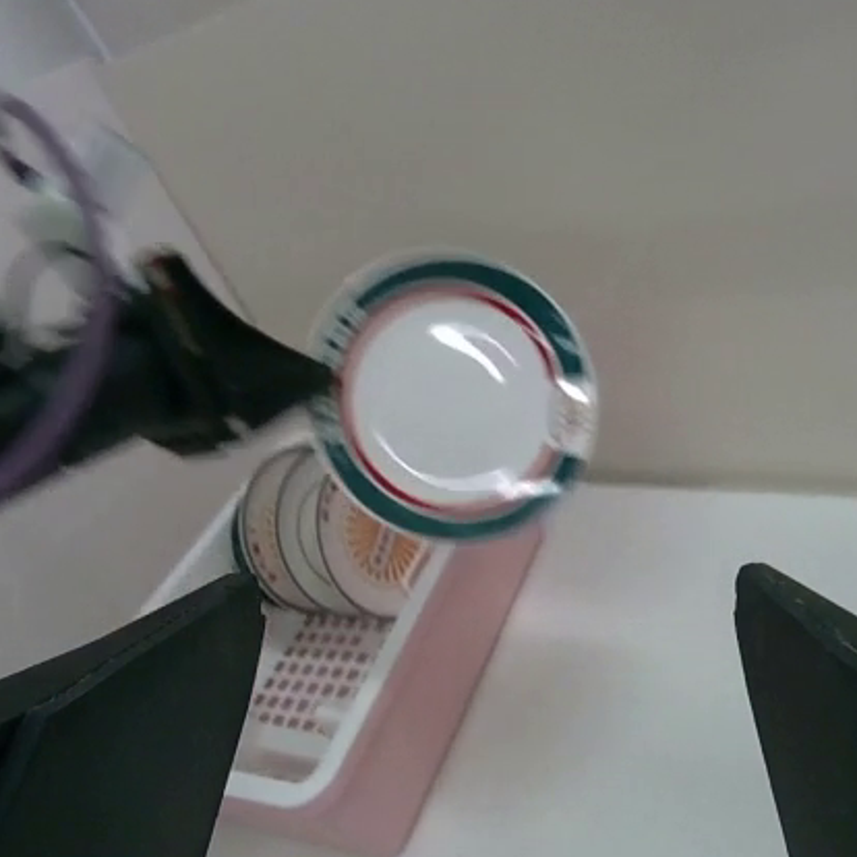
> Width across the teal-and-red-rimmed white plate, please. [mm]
162 millimeters
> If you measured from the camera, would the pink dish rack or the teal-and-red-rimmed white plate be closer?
The teal-and-red-rimmed white plate
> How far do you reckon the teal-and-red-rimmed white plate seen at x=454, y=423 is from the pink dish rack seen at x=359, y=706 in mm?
222 millimeters
